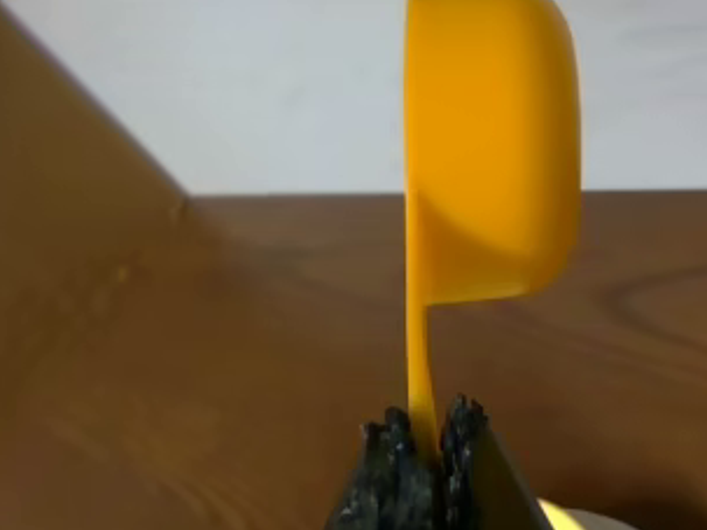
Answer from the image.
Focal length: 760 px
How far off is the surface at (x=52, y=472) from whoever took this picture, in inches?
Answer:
The depth is 31.6 inches.
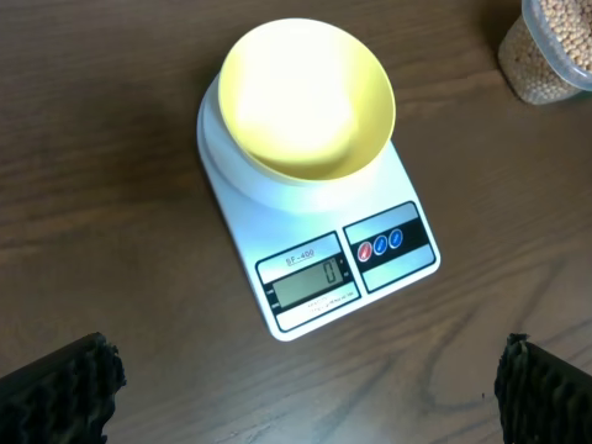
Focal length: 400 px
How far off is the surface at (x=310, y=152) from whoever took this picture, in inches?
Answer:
The depth is 11.6 inches.
